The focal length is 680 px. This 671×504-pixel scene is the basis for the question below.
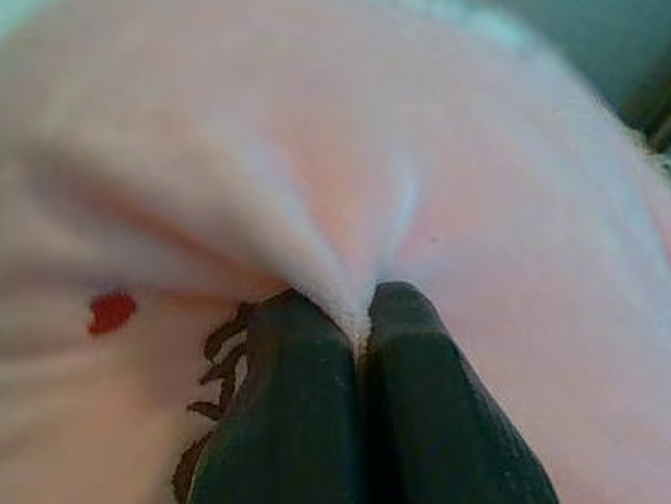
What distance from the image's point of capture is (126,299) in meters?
0.118

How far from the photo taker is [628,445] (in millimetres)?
105

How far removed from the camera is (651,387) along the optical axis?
0.116 metres

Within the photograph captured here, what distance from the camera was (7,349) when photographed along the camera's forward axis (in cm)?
12.9

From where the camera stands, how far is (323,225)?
0.102 metres

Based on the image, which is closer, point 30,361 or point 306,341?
point 306,341

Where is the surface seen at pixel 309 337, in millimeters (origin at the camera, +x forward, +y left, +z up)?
(77, 3, -10)

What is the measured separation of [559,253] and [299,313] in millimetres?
65

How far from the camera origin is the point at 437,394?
0.068 m

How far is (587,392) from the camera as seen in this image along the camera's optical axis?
0.365 feet

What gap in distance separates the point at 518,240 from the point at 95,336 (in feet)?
0.263

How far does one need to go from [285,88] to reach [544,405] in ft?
0.233

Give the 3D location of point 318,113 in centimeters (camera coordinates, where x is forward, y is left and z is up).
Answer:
(12.1, 0.3, 2.5)

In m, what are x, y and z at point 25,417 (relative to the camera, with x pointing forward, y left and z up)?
(0.118, 0.056, -0.030)

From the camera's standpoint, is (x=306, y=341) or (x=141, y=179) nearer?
(x=306, y=341)

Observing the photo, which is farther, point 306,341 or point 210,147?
point 210,147

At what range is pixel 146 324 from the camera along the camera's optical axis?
0.115 metres

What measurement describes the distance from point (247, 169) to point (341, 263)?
25mm

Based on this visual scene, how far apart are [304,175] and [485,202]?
3.9 cm

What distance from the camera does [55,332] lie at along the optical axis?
0.124 meters

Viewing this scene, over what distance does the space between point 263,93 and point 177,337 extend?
47 mm
